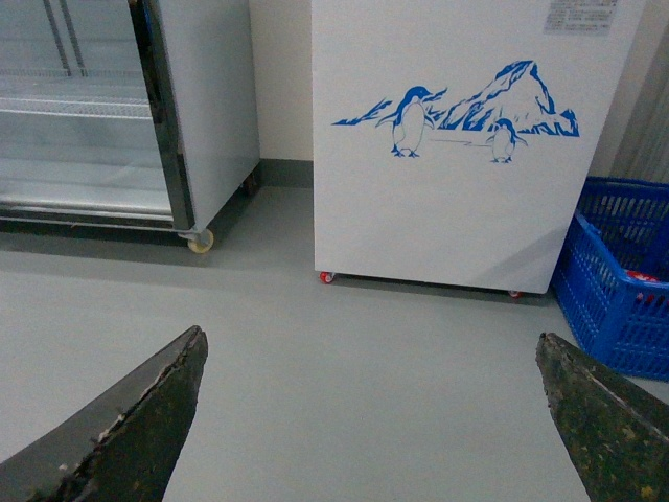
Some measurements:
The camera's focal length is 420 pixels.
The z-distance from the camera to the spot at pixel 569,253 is 33.5 in.
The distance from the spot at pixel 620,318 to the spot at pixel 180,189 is 32.6 in.
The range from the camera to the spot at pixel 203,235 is 39.6 in.
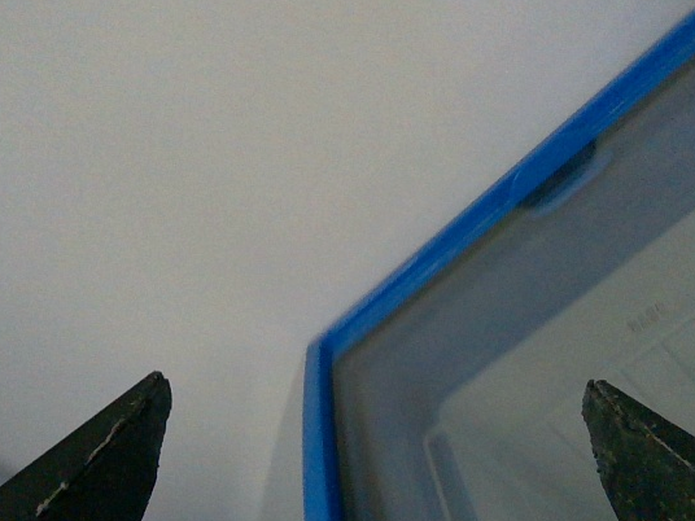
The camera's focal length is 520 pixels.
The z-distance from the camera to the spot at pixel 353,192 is 17.7 in.
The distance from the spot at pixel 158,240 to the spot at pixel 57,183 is 3.5 in.
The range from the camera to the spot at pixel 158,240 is 17.3 in.
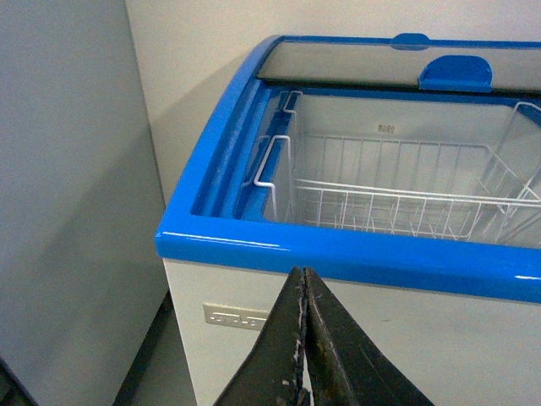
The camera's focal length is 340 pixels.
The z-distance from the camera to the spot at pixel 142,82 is 30.8 in.
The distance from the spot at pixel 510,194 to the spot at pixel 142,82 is 31.8 in.
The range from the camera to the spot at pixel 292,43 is 23.6 in.
